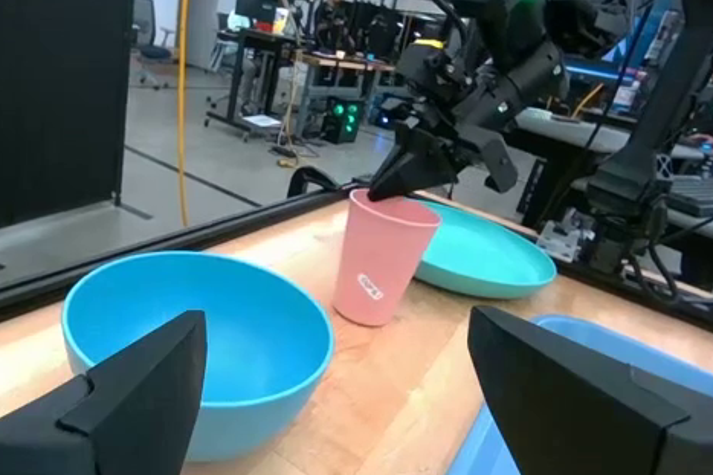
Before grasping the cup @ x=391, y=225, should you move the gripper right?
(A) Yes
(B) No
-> A
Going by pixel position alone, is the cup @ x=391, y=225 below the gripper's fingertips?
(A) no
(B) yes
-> A
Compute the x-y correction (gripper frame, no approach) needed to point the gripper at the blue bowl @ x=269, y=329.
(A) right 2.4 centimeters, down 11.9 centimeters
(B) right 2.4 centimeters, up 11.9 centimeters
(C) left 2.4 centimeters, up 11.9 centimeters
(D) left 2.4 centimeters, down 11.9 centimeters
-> D
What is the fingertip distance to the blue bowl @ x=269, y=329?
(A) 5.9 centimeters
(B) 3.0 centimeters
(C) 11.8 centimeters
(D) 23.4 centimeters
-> D
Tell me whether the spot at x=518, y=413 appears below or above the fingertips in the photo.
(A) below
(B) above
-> A
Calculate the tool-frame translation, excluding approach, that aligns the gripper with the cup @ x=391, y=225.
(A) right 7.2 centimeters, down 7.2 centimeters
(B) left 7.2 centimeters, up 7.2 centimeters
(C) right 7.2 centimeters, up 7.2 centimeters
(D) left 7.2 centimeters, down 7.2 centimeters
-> A
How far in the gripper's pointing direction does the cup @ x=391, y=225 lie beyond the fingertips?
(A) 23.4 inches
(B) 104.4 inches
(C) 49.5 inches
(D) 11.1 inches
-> D
